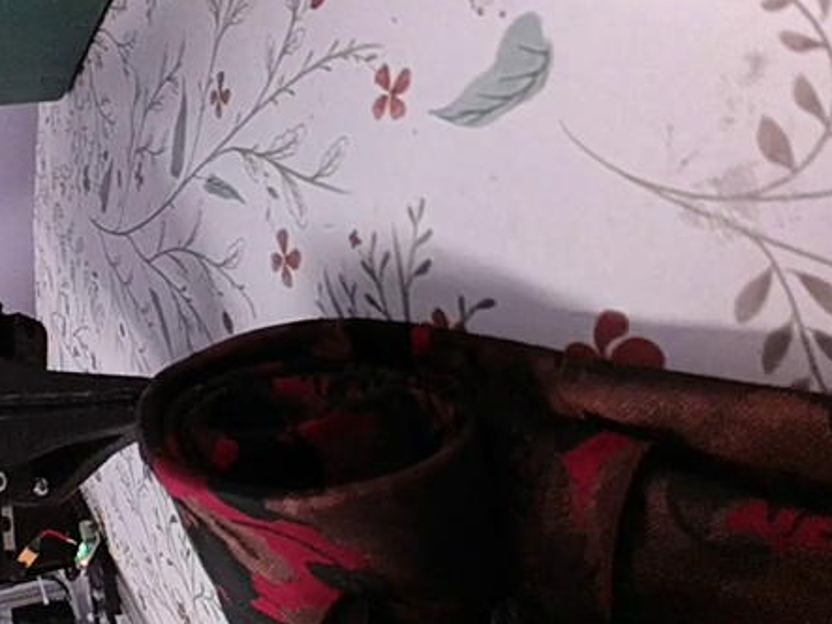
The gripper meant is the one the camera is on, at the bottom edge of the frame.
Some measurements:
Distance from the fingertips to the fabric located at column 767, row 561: 5.3 centimeters.
